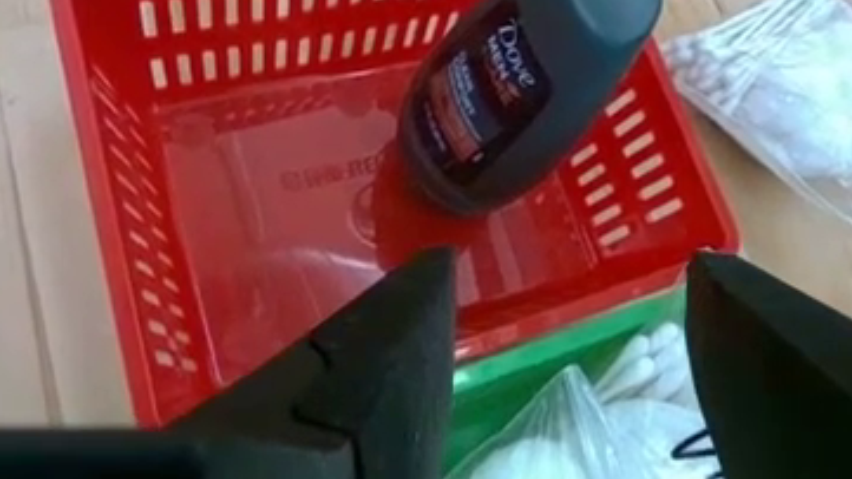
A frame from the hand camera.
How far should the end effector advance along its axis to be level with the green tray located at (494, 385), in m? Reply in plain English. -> 0.050 metres in the pointing direction.
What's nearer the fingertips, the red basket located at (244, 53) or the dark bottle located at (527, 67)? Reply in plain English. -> The dark bottle is closer.
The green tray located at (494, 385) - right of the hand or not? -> No.
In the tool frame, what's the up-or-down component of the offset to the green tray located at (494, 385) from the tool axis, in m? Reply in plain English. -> Around 0.058 metres down, I think.
